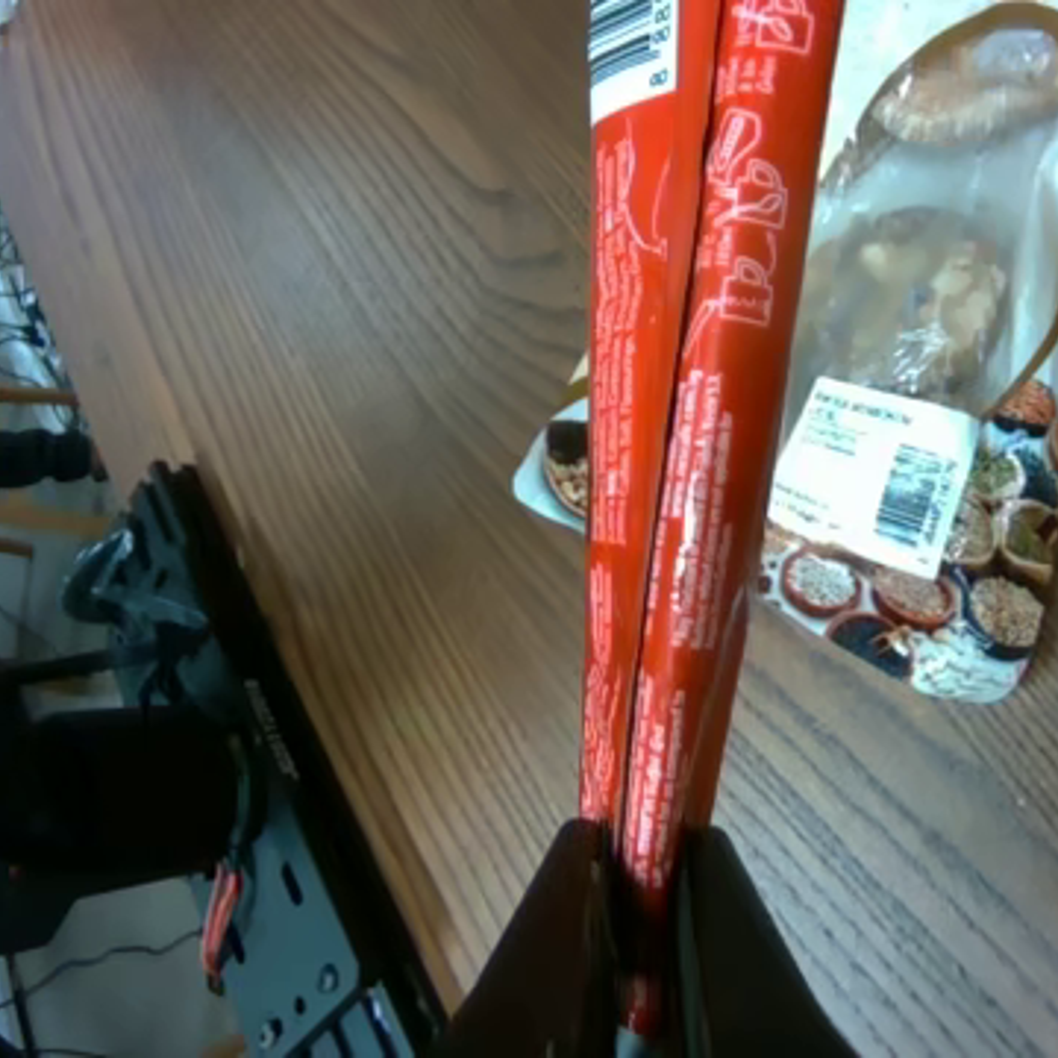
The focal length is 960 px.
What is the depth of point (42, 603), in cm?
202.5
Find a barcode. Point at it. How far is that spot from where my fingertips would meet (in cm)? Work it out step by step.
Where the fingertips would meet: pixel (656, 874), depth ≈ 9.5 cm
Barcode: pixel (918, 471), depth ≈ 22.6 cm
Forward = object depth − fingertip depth = 22.6 − 9.5 = 13.1 cm
Right of the fingertips ≈ 6.2 cm
Down from the fingertips ≈ -4.7 cm
Total distance = √(forward² + right² + down²) = √(13.1² + 6.2² + (-4.7)²) = 15.2 cm
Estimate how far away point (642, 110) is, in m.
0.086
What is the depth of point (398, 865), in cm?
34.9
